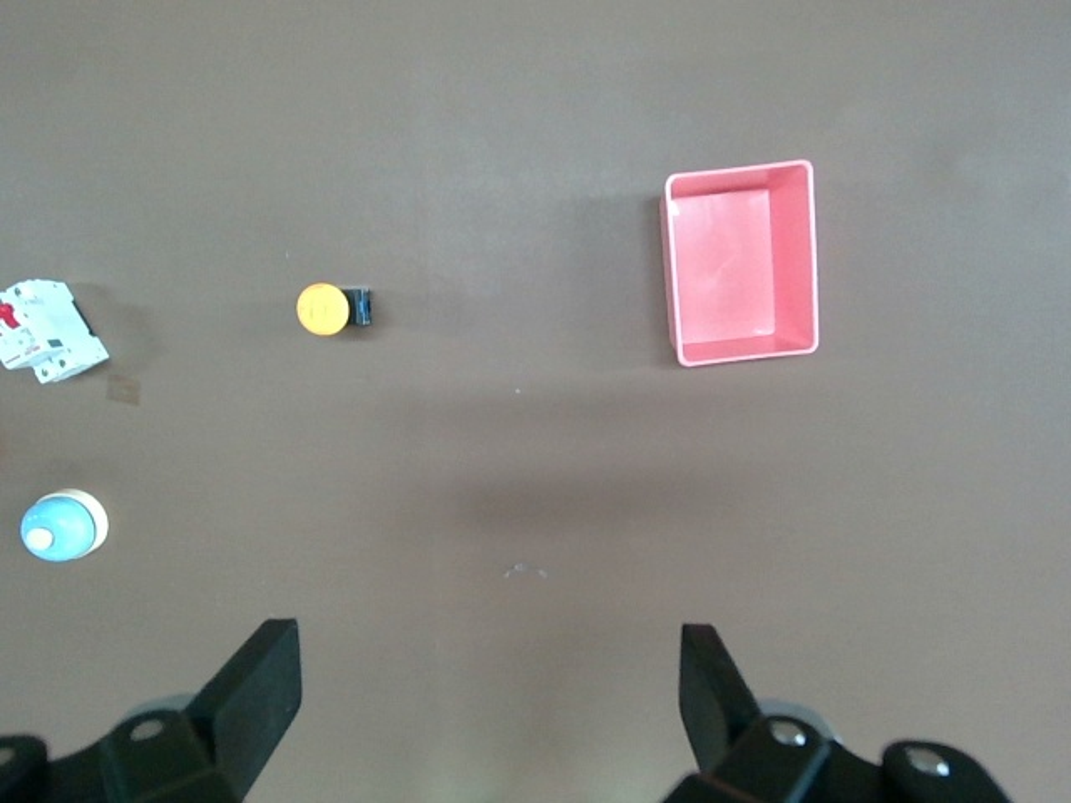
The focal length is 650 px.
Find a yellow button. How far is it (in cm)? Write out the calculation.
Pixel: (322, 301)
Edges: (322, 283), (322, 335)
Span in pixels = 335 - 283 = 52 px
True span: about 3.8 cm
Depth = focal length * true span / span in pixels = 650 * 3.8 / 52 = 47.5 cm
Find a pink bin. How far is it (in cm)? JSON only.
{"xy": [738, 226], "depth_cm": 54.6}
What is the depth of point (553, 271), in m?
0.556
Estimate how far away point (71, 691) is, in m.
0.635
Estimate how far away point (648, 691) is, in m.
0.629
